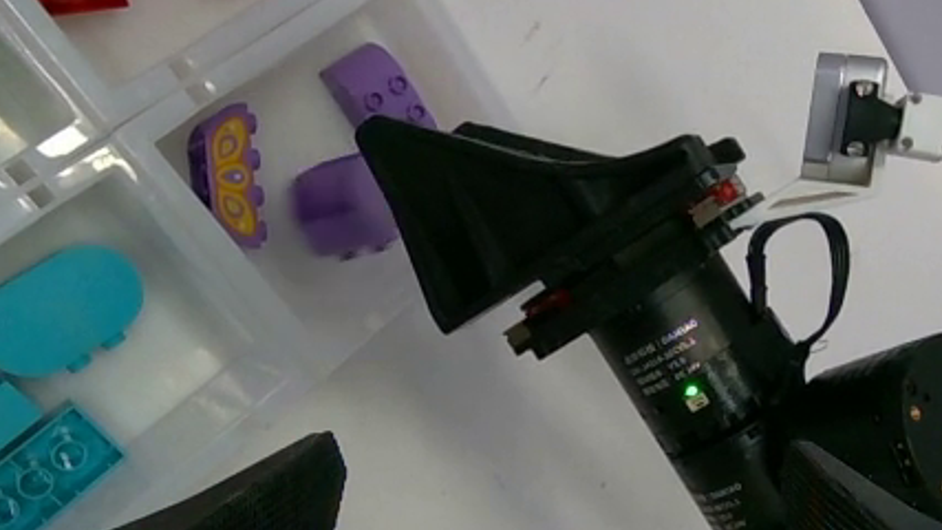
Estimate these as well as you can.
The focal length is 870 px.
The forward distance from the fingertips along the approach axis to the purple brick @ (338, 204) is 217mm.
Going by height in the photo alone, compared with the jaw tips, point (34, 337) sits higher.
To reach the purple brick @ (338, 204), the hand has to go left.
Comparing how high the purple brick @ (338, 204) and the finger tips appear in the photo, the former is higher.
